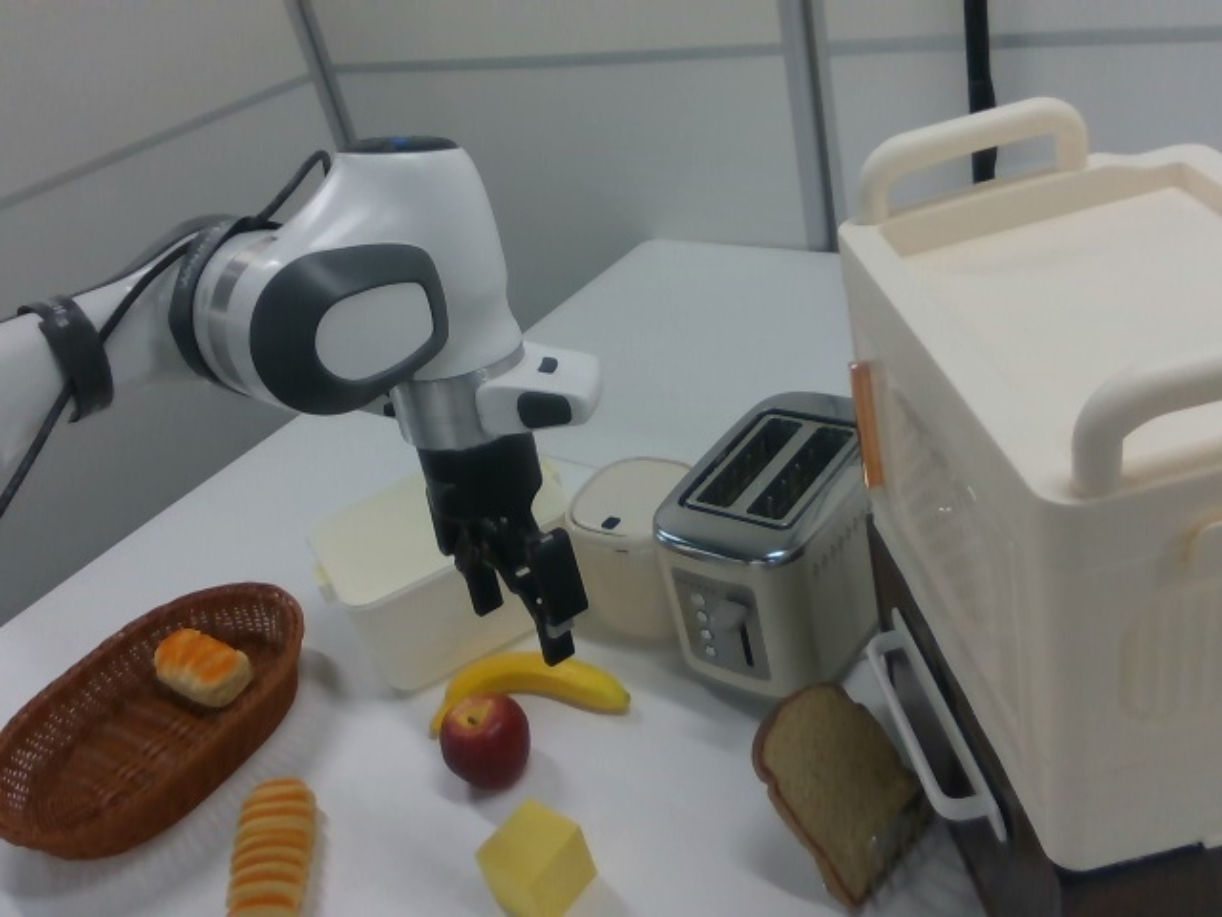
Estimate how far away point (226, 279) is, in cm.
61.5
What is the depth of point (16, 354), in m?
0.60
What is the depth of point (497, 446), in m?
0.72
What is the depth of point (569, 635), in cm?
76.5
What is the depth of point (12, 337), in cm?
60.1
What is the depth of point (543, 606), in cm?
75.1
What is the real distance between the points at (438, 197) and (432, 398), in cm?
11.8
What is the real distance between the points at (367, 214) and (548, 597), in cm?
25.7
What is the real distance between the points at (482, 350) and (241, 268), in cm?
14.3
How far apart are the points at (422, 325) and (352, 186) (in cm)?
8.3
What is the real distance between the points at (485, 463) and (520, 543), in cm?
6.0
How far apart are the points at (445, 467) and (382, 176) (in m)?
0.18
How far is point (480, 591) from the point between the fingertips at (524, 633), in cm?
4.8
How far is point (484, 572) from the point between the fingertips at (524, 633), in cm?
5.4
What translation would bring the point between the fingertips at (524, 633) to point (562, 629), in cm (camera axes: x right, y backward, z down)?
2.9, 5.3, -1.0
